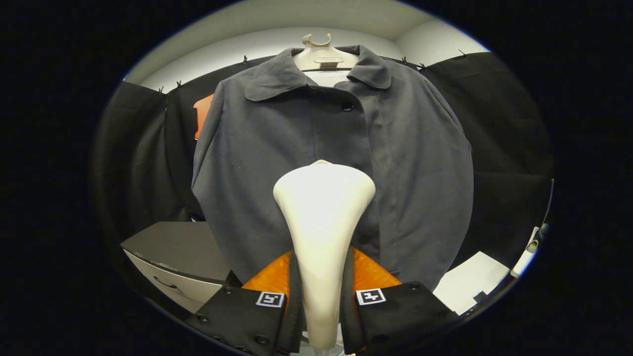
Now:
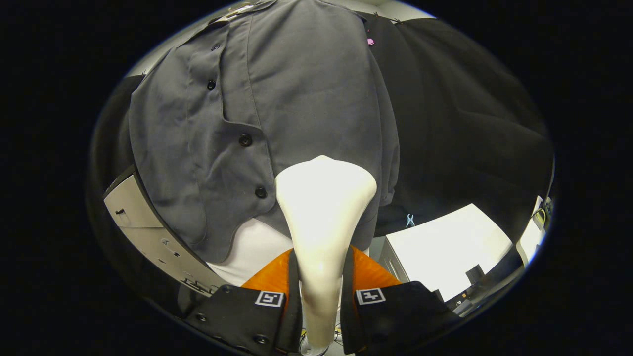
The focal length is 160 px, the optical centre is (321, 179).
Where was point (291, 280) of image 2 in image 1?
on the gripper
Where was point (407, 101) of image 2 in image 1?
hidden
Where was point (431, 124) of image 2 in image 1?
hidden
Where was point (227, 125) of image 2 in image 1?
hidden
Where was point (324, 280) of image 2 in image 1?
moved
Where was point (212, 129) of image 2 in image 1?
hidden
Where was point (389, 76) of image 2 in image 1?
hidden
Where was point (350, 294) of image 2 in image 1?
on the gripper
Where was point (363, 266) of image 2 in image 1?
on the gripper
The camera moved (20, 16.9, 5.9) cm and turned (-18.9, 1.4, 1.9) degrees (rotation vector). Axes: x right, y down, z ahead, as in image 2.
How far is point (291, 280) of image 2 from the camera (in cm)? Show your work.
In image 1: it moves with the camera, so can't triangulate
Depth by eye ≈ 8.3 cm
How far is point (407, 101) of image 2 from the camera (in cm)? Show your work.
In image 1: hidden, so can't triangulate
Depth by eye ≈ 81.7 cm
